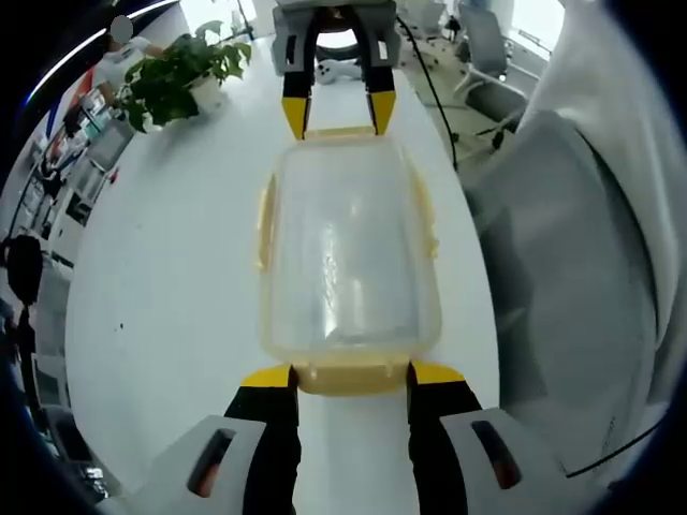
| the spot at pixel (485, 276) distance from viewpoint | 9.2 inches |
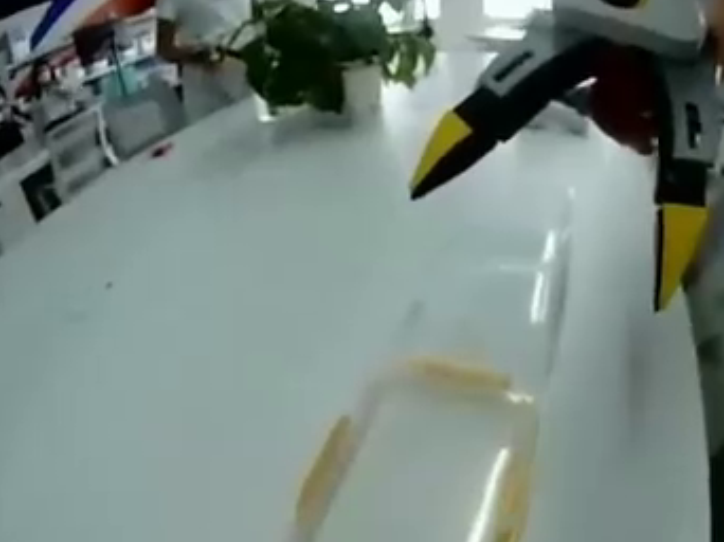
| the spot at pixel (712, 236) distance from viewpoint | 12.9 inches |
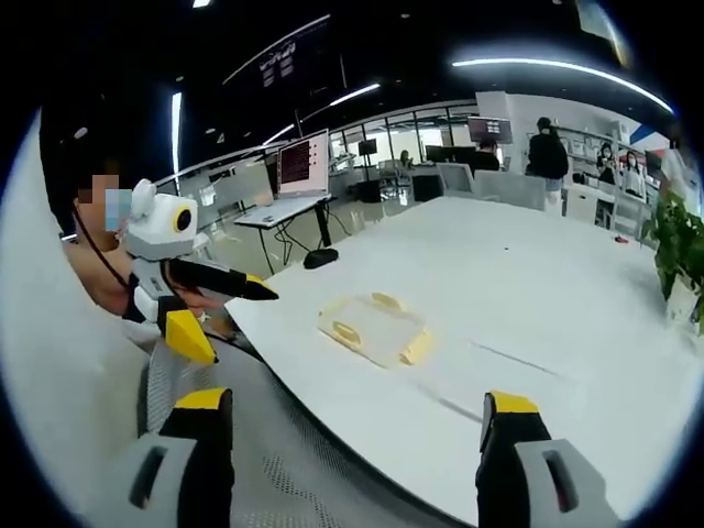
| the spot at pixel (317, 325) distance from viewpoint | 15.9 inches |
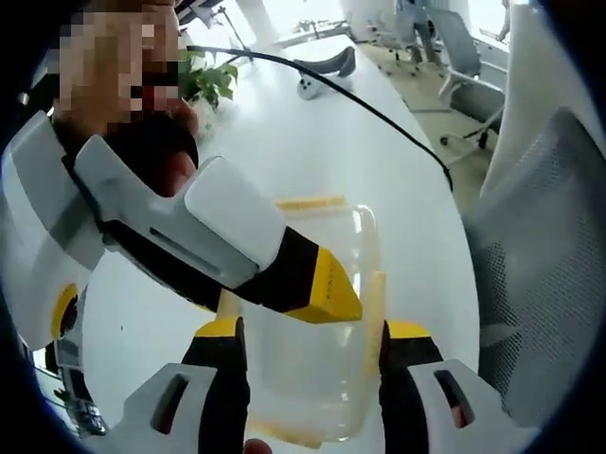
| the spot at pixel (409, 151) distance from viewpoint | 9.5 inches |
